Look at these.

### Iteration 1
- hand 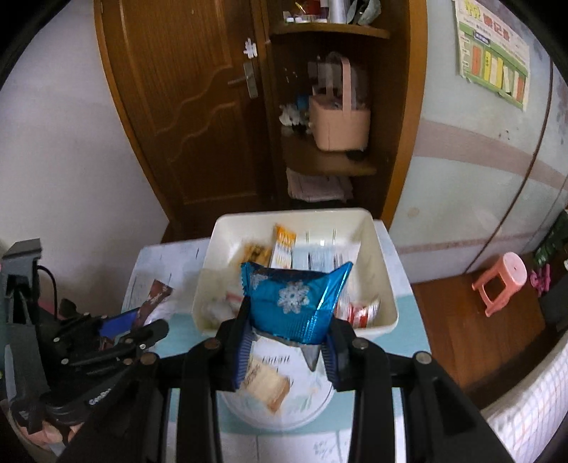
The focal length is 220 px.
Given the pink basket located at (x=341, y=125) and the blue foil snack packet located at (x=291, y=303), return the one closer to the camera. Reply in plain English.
Of the two, the pink basket located at (x=341, y=125) and the blue foil snack packet located at (x=291, y=303), the one nearest the camera is the blue foil snack packet.
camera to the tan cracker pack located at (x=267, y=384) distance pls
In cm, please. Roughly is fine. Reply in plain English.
The distance between the lens and the tan cracker pack located at (x=267, y=384) is 29 cm.

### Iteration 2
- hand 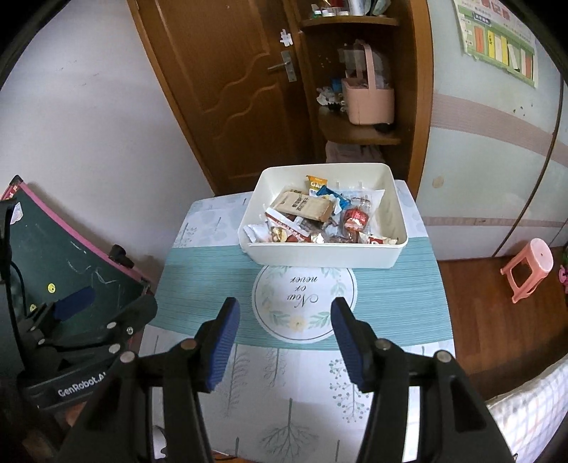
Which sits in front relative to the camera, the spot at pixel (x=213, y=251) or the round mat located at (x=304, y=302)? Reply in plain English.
The nearer to the camera, of the spot at pixel (x=213, y=251) and the round mat located at (x=304, y=302), is the round mat located at (x=304, y=302).
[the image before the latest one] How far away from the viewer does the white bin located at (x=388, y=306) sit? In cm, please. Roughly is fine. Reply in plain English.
The z-distance from the camera to the white bin located at (x=388, y=306) is 30 cm.
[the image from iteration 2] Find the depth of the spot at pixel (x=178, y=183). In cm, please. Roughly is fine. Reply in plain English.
The estimated depth of the spot at pixel (x=178, y=183) from the camera is 125 cm.
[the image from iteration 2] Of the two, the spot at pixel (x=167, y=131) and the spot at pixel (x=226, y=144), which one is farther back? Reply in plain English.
Depth comparison of the spot at pixel (x=167, y=131) and the spot at pixel (x=226, y=144): the farther is the spot at pixel (x=226, y=144).
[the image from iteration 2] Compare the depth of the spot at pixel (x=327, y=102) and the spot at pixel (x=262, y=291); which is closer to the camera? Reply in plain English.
Of the spot at pixel (x=262, y=291) and the spot at pixel (x=327, y=102), the one nearer the lens is the spot at pixel (x=262, y=291).
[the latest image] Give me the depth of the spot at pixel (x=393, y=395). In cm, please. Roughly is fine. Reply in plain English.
The distance between the lens and the spot at pixel (x=393, y=395) is 5 cm.
